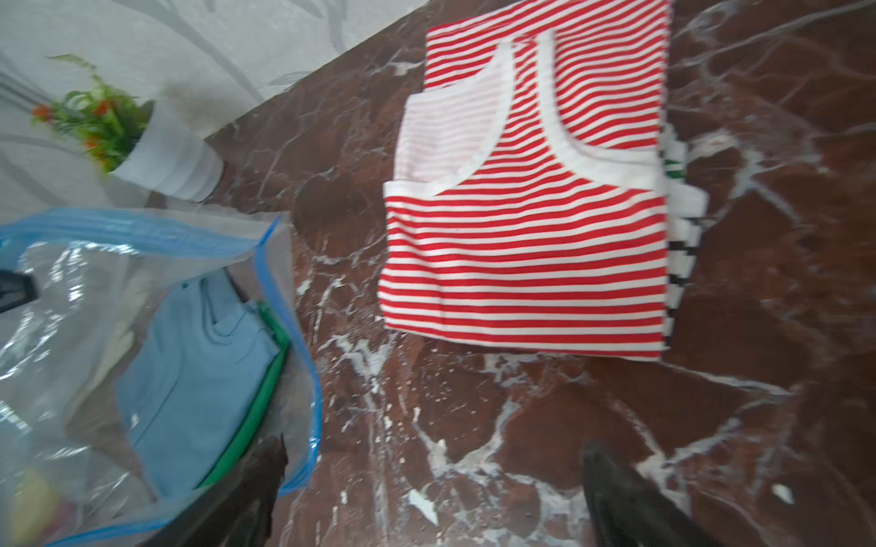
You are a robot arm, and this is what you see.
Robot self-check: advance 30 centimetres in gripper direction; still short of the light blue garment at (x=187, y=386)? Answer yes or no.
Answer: no
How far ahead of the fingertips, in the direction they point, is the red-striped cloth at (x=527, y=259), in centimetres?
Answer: 13.5 centimetres from the fingertips.
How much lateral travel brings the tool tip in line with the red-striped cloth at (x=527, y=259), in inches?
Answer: Looks like 2.7 inches right.
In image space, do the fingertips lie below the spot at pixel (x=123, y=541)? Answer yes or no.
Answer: No.
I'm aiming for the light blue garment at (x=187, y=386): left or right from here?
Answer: Left, as far as I can tell.
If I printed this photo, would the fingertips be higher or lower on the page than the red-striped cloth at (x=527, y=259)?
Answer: The fingertips are lower in the photo.
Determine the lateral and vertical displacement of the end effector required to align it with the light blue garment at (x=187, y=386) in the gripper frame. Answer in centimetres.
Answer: You'd move 28.7 centimetres left and 18.4 centimetres down.
